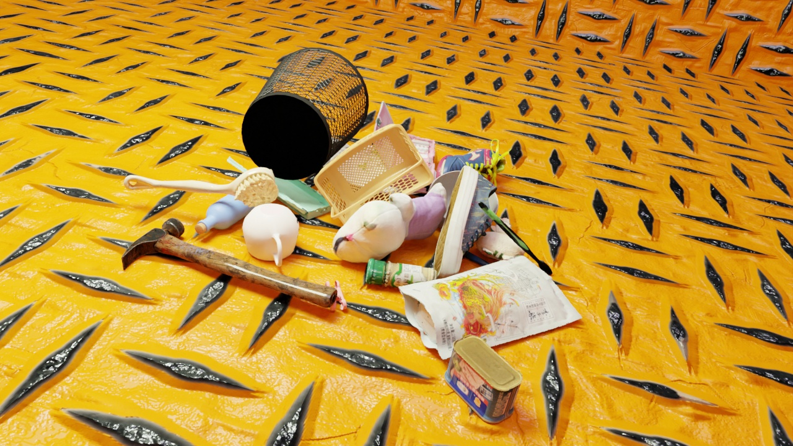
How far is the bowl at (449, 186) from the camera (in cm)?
107.8
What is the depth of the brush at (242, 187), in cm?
96.0
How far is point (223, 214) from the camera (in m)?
0.955
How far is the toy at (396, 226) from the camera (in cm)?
96.2
